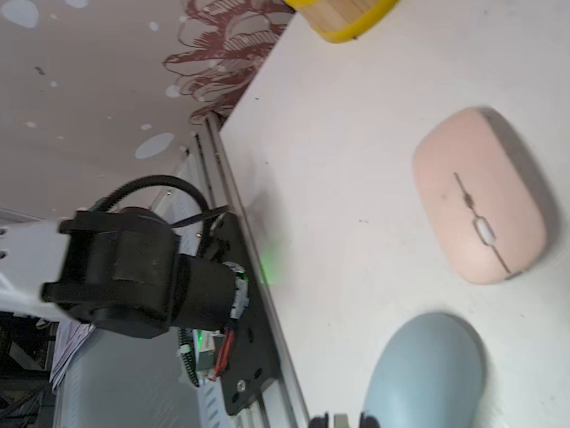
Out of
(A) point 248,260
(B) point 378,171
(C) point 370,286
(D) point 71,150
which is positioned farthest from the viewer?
(D) point 71,150

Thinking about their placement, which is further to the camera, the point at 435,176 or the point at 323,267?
the point at 323,267

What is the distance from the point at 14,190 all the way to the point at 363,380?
0.588 meters

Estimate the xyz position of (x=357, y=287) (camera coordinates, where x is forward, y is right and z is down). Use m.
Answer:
(0.276, 0.056, 0.053)

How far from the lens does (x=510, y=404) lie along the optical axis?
0.173 meters

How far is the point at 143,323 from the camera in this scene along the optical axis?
31.0 cm

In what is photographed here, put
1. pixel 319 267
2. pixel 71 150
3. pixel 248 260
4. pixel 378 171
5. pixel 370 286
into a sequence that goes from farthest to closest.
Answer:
1. pixel 71 150
2. pixel 248 260
3. pixel 319 267
4. pixel 378 171
5. pixel 370 286

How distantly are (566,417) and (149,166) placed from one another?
61.7 centimetres

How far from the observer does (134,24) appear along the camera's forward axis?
20.25 inches

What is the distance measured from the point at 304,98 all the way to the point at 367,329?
25.1 centimetres

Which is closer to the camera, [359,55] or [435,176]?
[435,176]

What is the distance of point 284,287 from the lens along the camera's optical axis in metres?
0.343

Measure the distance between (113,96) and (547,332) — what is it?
1.889 feet

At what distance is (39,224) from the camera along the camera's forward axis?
308mm

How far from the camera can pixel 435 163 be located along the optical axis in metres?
0.226

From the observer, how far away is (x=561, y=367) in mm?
160

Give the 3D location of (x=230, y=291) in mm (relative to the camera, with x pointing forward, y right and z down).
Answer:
(362, -49, 69)

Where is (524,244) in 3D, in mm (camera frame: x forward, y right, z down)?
(175, 124, 15)

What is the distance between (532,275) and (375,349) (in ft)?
0.369

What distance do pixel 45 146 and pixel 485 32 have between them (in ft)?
1.900

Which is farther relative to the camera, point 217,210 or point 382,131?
point 217,210

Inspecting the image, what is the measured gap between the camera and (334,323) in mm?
284

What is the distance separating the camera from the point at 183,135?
62.2 cm
